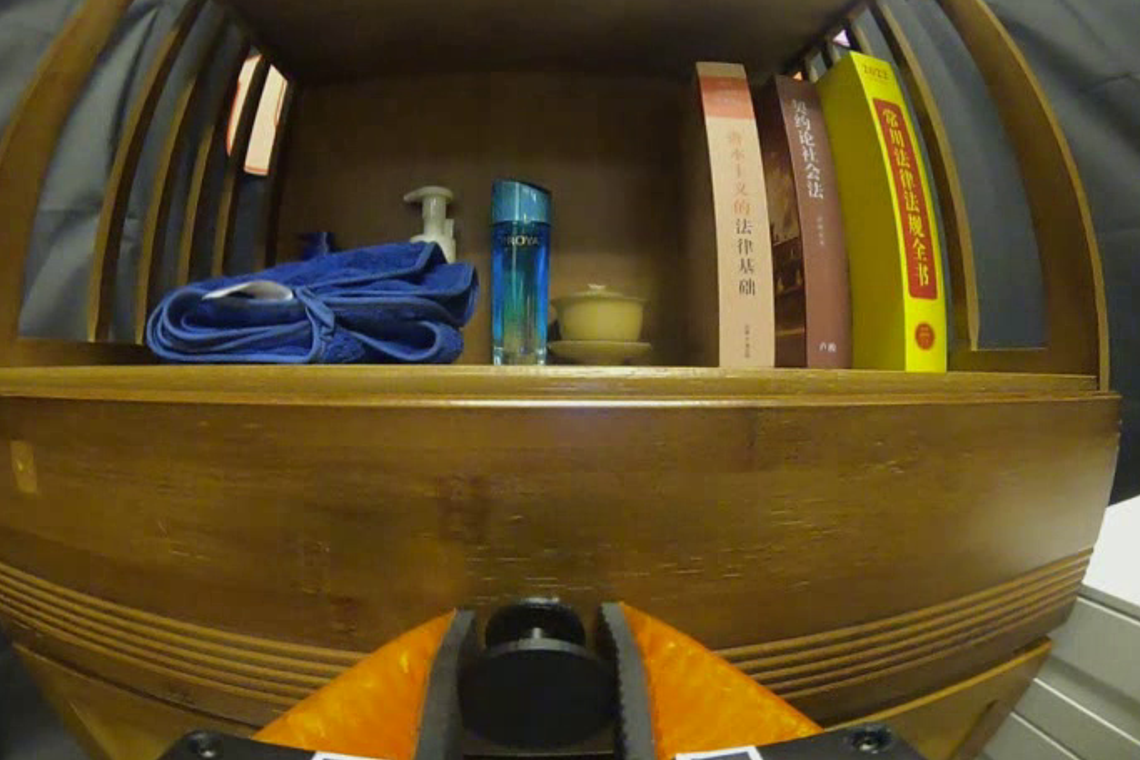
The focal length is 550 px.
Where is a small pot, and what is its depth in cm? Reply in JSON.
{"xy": [603, 314], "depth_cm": 48.4}
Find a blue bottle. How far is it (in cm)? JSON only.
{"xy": [521, 201], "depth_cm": 48.6}
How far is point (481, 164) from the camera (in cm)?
54.7
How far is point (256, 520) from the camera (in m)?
0.143
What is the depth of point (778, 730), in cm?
7.5
